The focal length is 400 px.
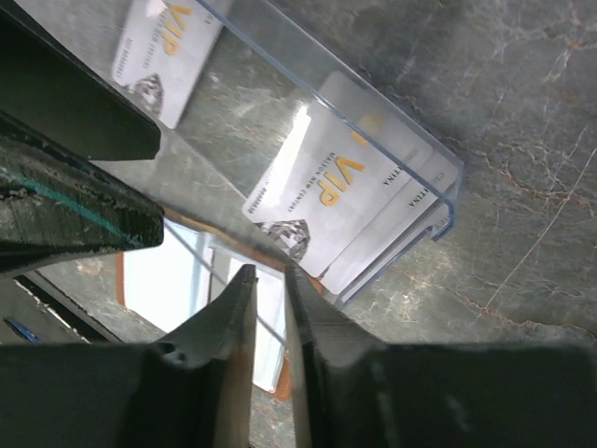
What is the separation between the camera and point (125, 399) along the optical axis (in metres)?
0.03

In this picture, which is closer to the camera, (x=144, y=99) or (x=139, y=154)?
(x=139, y=154)

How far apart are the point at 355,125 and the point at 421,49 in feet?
0.13

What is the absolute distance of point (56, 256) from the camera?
0.10m

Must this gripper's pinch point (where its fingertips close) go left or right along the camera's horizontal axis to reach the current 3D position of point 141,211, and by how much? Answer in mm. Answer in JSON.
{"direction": "left", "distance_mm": 31}

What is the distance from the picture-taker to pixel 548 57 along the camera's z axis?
15.5 cm

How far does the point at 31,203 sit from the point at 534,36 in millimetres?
176

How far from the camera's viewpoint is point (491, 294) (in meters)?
0.20

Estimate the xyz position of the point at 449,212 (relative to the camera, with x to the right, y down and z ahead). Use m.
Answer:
(0.069, -0.005, 0.189)

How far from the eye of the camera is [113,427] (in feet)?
0.10

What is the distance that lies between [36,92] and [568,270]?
0.21 m

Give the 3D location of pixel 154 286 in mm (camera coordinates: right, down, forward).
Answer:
(-104, 45, 284)

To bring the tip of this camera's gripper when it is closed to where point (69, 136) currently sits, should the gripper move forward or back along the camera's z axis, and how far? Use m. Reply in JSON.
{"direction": "back", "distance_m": 0.020}

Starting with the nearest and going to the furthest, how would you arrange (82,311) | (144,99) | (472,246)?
(472,246), (144,99), (82,311)

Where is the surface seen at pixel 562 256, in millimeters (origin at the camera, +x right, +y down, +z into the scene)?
(112, 14, 177)

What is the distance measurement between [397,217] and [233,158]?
9.7 cm

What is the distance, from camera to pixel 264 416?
0.970 feet

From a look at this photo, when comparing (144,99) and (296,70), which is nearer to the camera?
(296,70)

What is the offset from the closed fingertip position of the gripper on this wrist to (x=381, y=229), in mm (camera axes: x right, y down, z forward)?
(51, -15, 54)

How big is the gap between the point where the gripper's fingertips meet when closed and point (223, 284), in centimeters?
10.9

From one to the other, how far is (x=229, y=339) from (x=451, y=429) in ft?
0.18

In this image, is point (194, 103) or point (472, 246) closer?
point (472, 246)

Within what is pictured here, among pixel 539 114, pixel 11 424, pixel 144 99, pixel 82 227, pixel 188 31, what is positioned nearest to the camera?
pixel 11 424

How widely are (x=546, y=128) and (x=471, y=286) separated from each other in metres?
0.08

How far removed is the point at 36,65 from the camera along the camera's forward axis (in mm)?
112

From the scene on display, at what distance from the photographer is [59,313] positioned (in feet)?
1.24

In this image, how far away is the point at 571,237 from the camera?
17.3cm
